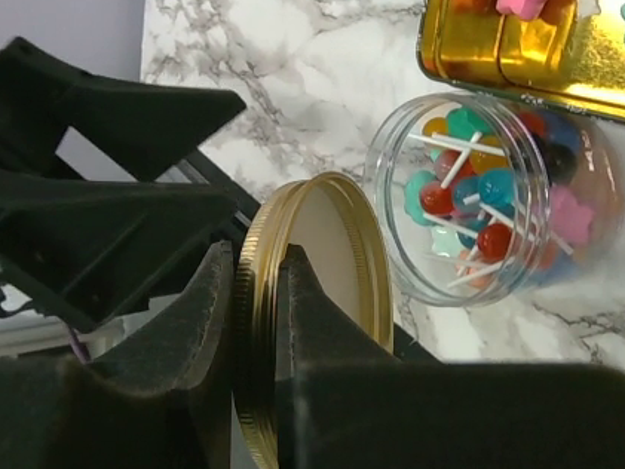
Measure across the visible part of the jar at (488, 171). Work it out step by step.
True size ≈ 7.3 cm
Edges: (466, 95), (524, 288)
Apparent size = √((524 − 466)² + (288 − 95)²) = 202 px
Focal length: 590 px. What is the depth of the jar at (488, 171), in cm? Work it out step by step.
Distance = focal length × true size ÷ apparent size = 590 × 7.3 ÷ 202 = 21.3 cm
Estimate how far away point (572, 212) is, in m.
0.210
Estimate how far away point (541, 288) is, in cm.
25.5
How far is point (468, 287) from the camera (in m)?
0.222
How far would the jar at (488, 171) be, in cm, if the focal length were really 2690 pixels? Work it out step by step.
Distance = focal length × true size ÷ apparent size = 2690 × 7.3 ÷ 202 = 97.2 cm
